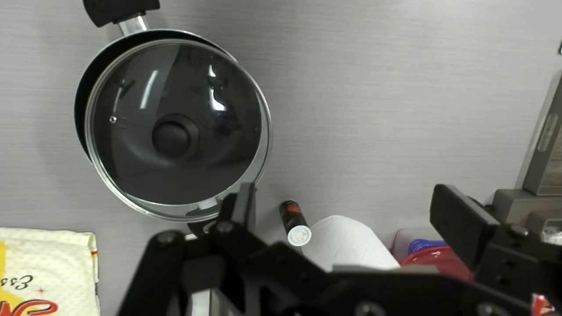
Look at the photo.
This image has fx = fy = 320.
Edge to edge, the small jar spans 3.9cm.
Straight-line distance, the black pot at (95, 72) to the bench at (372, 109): 43.4cm.
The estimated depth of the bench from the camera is 58.2cm.
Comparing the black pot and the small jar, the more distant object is the small jar.
